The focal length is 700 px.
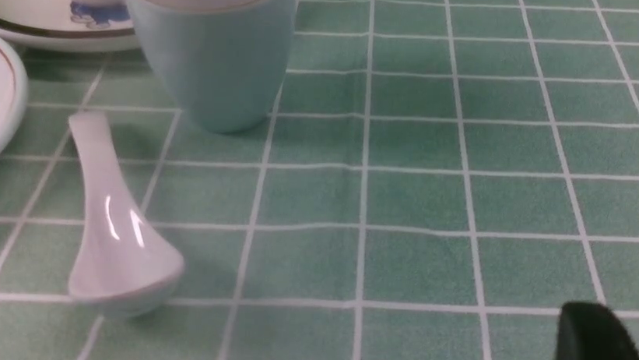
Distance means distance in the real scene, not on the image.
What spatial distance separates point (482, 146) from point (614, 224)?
0.074 meters

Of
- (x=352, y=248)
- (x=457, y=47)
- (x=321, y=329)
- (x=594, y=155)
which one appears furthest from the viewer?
(x=457, y=47)

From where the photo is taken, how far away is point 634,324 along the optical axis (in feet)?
0.866

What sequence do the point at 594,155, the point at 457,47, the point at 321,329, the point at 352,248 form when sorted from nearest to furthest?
the point at 321,329, the point at 352,248, the point at 594,155, the point at 457,47

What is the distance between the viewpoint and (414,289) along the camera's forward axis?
282mm

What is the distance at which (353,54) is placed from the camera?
405mm

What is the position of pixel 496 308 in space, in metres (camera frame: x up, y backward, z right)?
(-0.051, -0.272, 0.069)

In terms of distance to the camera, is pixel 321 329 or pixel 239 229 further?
pixel 239 229

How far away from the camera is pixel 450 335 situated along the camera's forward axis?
0.265 m

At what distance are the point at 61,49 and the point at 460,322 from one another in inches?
9.93

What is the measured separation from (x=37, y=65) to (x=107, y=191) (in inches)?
5.17

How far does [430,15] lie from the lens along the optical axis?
17.06 inches

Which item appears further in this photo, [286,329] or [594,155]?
[594,155]

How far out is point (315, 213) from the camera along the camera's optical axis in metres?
0.314

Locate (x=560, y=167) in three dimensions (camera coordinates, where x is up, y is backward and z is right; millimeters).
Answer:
(6, -329, 116)

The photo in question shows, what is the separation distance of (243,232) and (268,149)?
0.054m

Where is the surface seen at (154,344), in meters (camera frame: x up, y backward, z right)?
(-0.060, -0.269, -0.060)

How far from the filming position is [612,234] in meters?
0.298

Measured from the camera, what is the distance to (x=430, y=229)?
30.4 centimetres

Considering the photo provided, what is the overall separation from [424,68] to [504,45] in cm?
5.5

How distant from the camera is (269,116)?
36.6 centimetres

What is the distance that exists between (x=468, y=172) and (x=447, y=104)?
53mm

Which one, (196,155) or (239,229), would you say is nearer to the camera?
(239,229)
